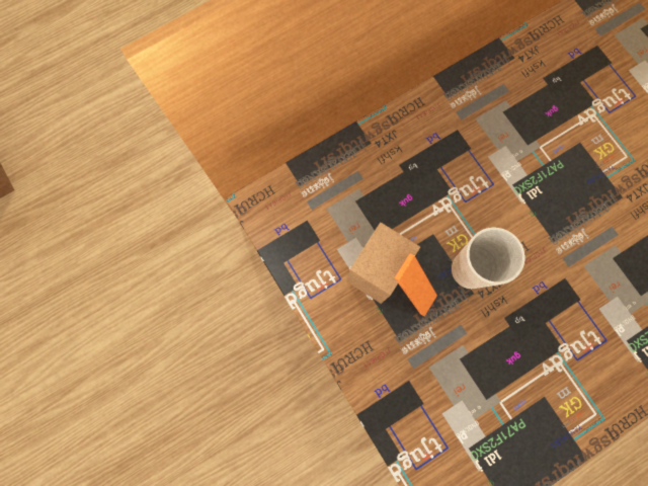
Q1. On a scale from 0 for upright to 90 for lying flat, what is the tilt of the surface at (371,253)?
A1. about 90 degrees

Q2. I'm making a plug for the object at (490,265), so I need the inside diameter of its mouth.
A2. about 0.091 m

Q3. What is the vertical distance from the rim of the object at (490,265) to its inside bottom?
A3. about 0.153 m

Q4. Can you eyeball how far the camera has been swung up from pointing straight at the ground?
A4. about 12 degrees

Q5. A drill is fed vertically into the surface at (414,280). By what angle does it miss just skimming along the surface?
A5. about 26 degrees

